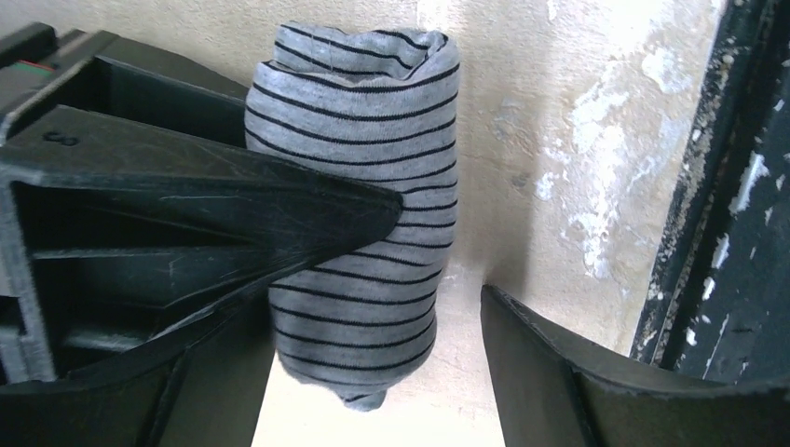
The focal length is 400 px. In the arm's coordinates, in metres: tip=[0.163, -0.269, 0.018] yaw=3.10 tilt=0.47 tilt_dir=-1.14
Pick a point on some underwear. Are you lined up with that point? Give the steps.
Underwear: at (363, 177)
Spot straight below the gripper: (380, 291)
Gap right in the image ≈ 0.002 m
Gap up in the image ≈ 0.050 m
Image right, in the arm's axes = (cos(yaw), sin(yaw)) = (cos(3.10), sin(3.10)) = (-0.999, 0.042)
Image up, in the arm's axes = (-sin(yaw), cos(yaw)) = (-0.042, -0.999)
Move = gap right × image right + gap up × image up = 0.002 × (-0.999, 0.042) + 0.050 × (-0.042, -0.999) = (-0.004, -0.050) m
New position = tip + move = (0.163, -0.269) + (-0.004, -0.050) = (0.159, -0.319) m
Distance to move = √((-0.004)² + (-0.050)²) = 0.050 m
Lined up (within 0.02 m)? 0.050 ≥ 0.02, so no
